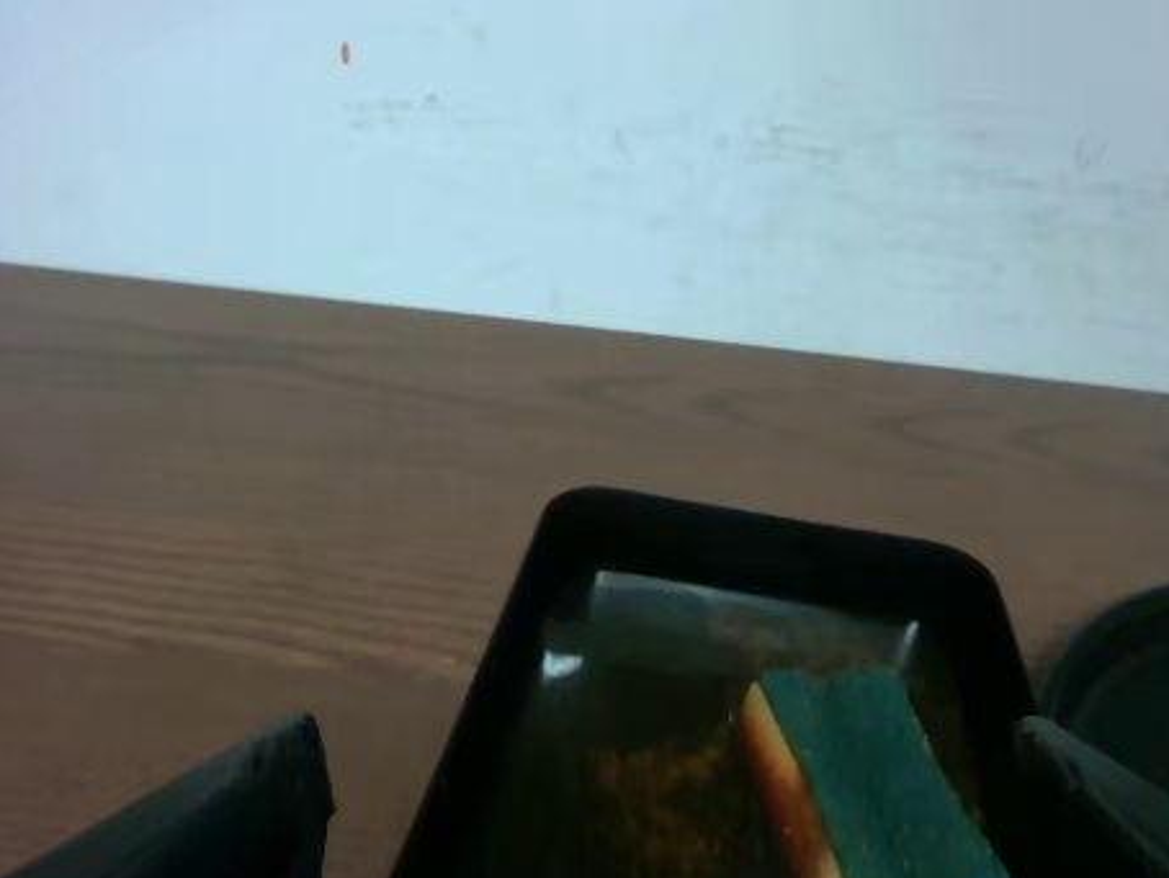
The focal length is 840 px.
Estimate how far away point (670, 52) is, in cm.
50.2
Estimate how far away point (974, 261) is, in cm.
56.8
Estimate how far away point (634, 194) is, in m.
0.546
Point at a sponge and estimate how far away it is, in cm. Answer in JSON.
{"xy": [894, 861], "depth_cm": 23.6}
